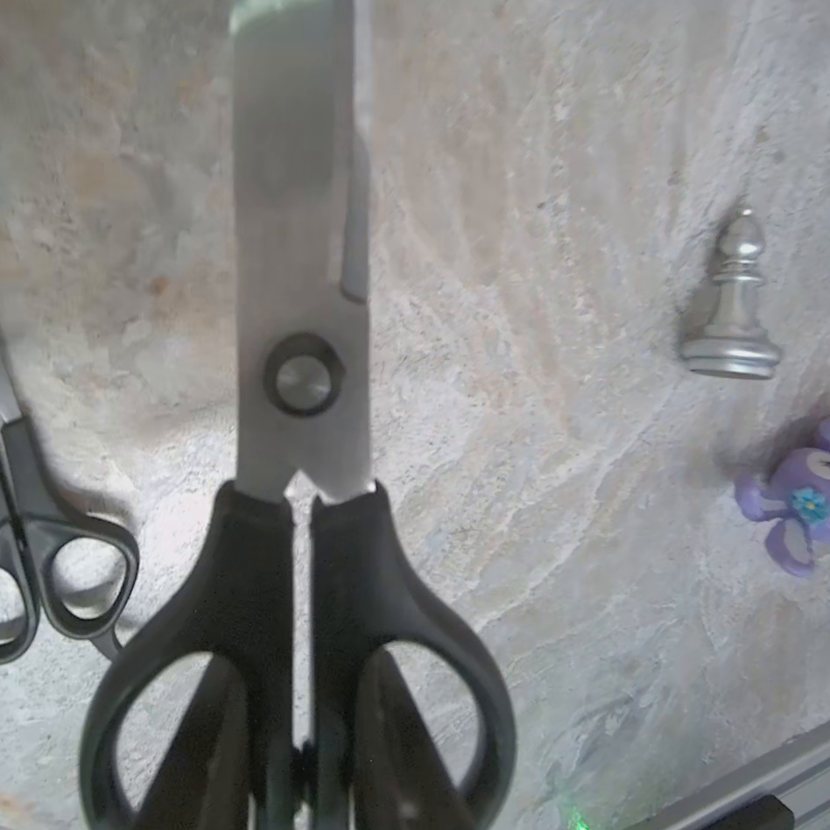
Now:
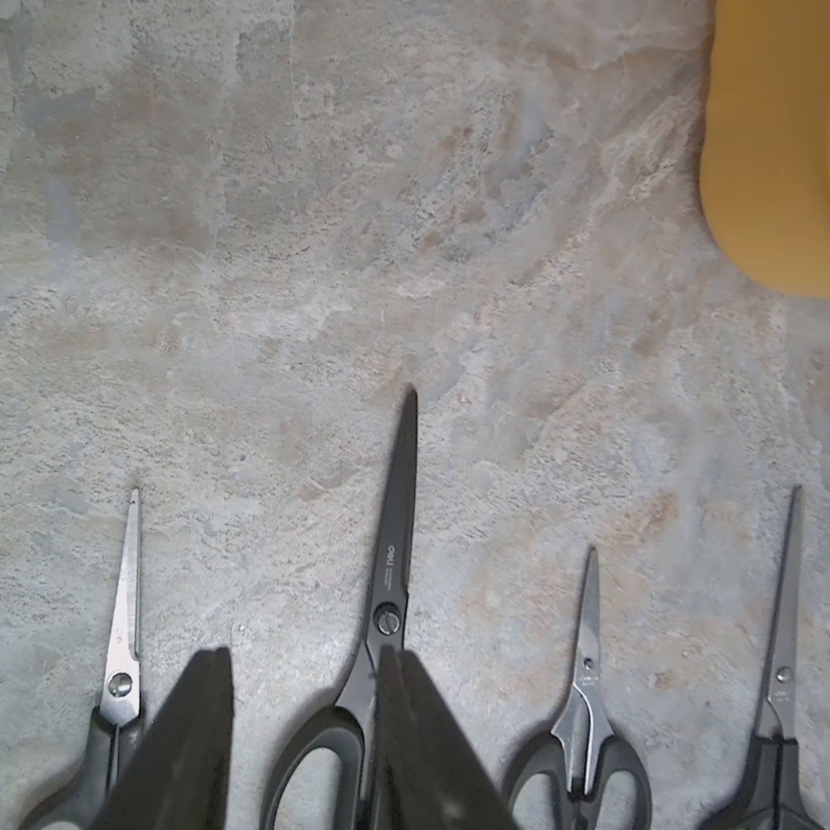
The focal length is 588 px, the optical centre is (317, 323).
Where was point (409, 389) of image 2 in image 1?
out of view
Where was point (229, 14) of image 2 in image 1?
out of view
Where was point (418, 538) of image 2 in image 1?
out of view
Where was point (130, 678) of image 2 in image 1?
out of view
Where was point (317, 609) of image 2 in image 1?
out of view
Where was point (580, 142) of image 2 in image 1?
out of view
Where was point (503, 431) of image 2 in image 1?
out of view
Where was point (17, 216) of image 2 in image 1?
out of view
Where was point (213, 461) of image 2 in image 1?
out of view
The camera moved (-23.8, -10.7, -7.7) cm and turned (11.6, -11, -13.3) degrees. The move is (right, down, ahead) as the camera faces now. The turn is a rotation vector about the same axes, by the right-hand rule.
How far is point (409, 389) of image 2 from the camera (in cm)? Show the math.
Same point in image 1: out of view, so can't triangulate
Depth ≈ 20.5 cm
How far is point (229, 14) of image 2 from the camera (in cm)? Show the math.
Same point in image 1: out of view, so can't triangulate
Depth ≈ 19.0 cm
